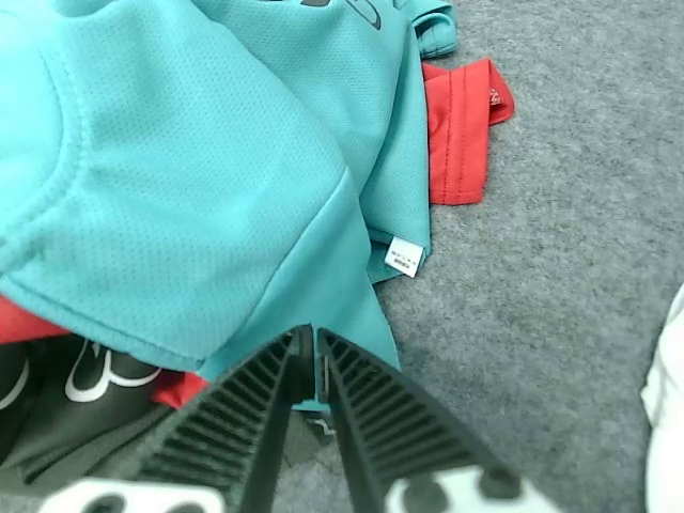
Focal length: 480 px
Please determine how far apart the red shirt near (461, 128) and the spot at (620, 230) are. 8.8cm
What's the camera's distance to the crumpled teal shirt near (192, 161)? 12.0cm
How far does the camera sit from the red shirt near (461, 128)? 21.0cm
